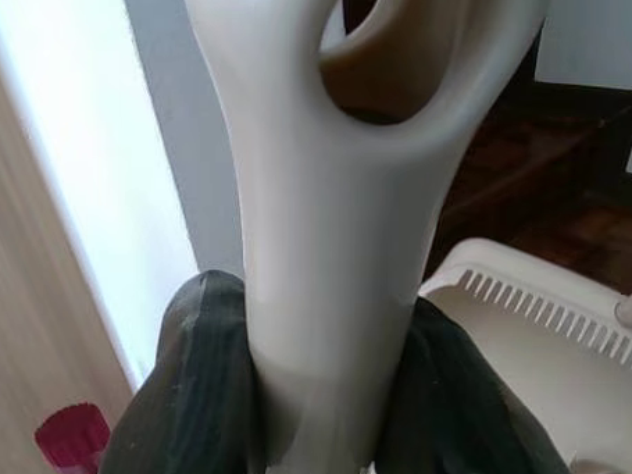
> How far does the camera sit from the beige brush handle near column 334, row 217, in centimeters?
around 6.0 centimeters
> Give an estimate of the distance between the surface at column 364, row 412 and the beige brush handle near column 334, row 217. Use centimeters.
around 3.1 centimeters
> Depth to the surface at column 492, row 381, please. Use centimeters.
around 6.9 centimeters
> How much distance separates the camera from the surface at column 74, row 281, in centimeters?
around 80.2 centimeters
